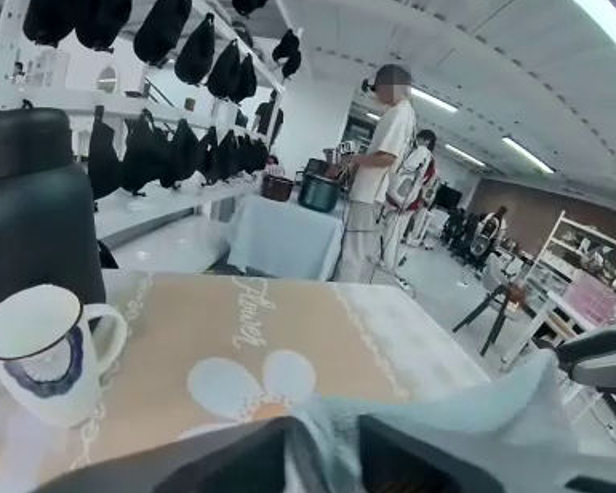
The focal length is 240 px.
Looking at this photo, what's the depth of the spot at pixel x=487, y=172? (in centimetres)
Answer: about 529.4 centimetres
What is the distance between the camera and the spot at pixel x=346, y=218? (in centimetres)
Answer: about 164.0 centimetres
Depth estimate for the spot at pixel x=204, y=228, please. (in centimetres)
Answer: about 214.2 centimetres
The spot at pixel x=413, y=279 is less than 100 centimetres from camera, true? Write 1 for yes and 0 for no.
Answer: 0
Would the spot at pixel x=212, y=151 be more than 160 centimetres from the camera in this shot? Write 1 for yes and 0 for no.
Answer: 0
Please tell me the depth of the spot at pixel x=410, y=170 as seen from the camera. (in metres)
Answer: about 1.452 metres
